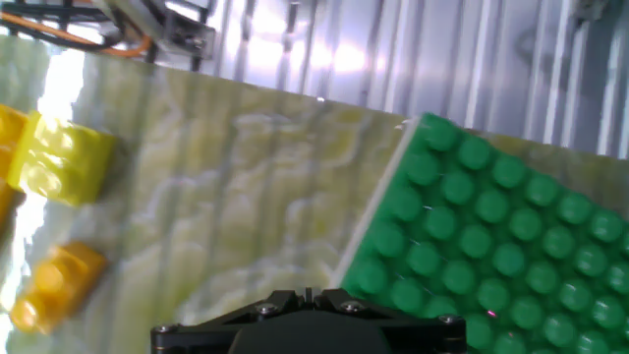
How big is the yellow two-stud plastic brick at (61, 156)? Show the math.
Actual span ≈ 6.0 cm
Edge pixels: (49, 198), (71, 123)
Span in the image = √((71 - 49)² + (198 - 123)²) = 78 px
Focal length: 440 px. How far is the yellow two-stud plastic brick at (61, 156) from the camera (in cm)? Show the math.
Distance from the camera = focal length · actual span / span in the image = 440 · 6.0 / 78 = 33.8 cm
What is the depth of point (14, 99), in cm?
39.1
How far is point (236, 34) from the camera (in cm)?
41.1
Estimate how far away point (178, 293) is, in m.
0.401
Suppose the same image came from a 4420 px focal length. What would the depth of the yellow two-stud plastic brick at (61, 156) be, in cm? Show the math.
Distance from the camera = focal length · actual span / span in the image = 4420 · 6.0 / 78 = 340.0 cm
